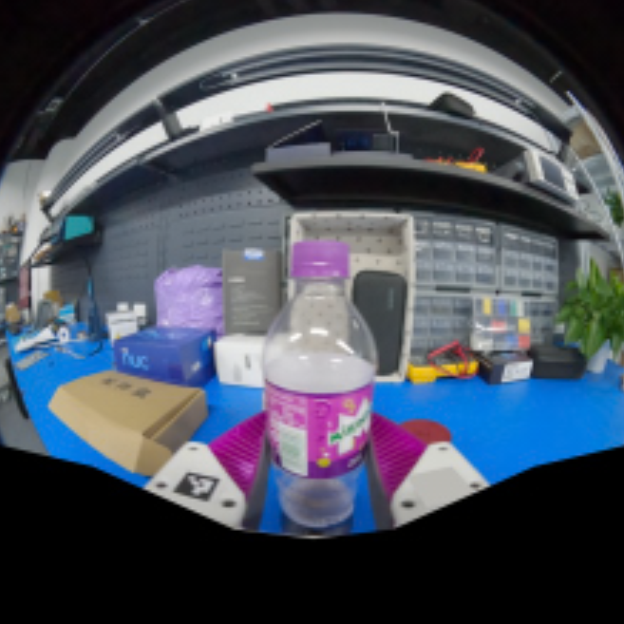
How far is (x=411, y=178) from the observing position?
1.465 feet

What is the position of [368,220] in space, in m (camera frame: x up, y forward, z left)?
(0.186, 0.475, -0.116)

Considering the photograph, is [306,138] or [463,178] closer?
[463,178]

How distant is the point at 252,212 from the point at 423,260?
0.55 m

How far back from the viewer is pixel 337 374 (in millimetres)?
104

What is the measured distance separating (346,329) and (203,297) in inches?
20.92

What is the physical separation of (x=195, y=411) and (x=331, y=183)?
1.840ft

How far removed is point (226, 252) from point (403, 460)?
52.6cm

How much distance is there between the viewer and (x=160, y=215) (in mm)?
825

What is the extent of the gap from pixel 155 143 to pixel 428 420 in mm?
1393

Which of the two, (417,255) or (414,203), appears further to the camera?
(414,203)

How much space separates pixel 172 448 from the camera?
23.6 centimetres

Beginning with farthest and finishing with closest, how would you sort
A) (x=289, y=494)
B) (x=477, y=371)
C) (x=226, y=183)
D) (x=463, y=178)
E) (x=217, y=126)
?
(x=226, y=183), (x=217, y=126), (x=477, y=371), (x=463, y=178), (x=289, y=494)

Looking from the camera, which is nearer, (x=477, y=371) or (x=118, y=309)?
(x=477, y=371)

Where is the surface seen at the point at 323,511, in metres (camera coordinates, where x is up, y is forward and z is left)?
(-0.129, 0.122, -0.007)

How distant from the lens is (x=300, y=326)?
11.0 cm

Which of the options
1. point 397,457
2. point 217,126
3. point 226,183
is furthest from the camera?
point 226,183

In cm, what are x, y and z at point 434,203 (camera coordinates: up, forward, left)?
(33.0, 64.1, -37.2)

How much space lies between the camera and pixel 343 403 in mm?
106

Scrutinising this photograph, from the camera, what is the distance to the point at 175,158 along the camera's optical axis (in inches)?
25.93

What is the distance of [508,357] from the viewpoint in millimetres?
438

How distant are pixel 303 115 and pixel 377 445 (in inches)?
27.83

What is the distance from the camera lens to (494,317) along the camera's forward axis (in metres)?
0.48
